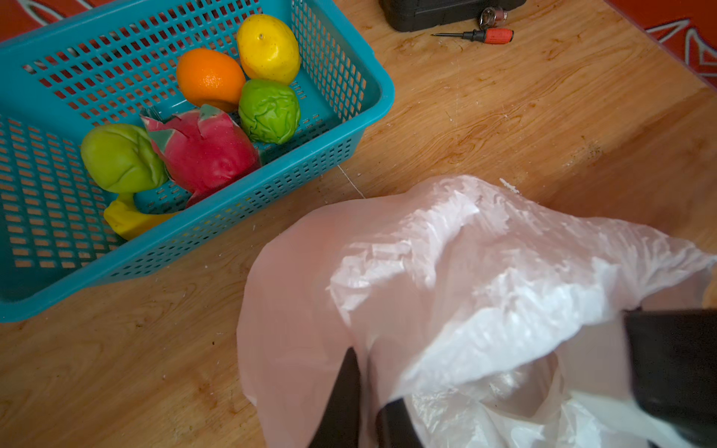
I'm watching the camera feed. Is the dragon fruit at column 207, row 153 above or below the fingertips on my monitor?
Above
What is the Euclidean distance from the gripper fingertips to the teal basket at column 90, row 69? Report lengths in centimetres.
About 41.4 cm
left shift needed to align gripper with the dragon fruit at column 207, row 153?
Yes
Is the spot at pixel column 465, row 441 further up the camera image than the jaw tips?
No
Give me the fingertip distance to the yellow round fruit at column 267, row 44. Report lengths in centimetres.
About 33.7 cm
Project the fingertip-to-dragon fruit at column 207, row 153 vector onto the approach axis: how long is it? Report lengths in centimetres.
About 17.2 cm
